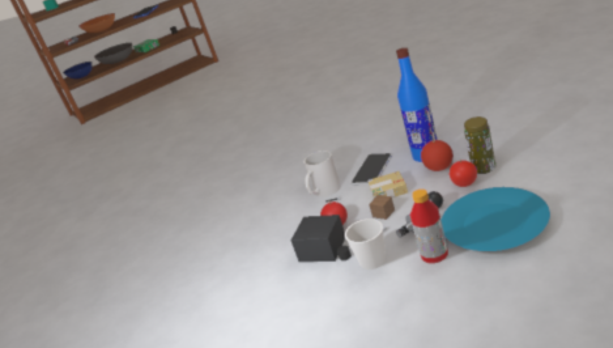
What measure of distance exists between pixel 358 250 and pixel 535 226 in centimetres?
36.2

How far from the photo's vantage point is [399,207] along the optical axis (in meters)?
1.46

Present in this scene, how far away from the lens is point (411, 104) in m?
1.52

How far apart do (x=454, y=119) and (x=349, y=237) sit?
64.0cm

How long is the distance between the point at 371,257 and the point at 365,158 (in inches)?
19.42

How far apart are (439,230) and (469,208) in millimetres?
174

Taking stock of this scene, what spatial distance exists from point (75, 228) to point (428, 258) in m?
1.11

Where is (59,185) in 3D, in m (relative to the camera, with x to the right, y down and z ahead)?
(-0.847, 0.037, 2.194)

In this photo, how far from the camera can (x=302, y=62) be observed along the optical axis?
2.61m

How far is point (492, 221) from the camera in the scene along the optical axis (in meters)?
1.30

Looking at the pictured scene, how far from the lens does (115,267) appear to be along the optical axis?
5.270 ft

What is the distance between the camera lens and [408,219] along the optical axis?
134.3 cm

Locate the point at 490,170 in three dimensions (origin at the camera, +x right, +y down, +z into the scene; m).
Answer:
(0.445, -0.008, 1.460)

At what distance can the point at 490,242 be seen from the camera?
1.23m

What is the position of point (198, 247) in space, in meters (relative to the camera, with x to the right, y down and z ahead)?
(-0.268, 0.184, 1.570)

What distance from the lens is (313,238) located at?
1.34 m

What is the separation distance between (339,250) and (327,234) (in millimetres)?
45

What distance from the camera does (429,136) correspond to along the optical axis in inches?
61.77
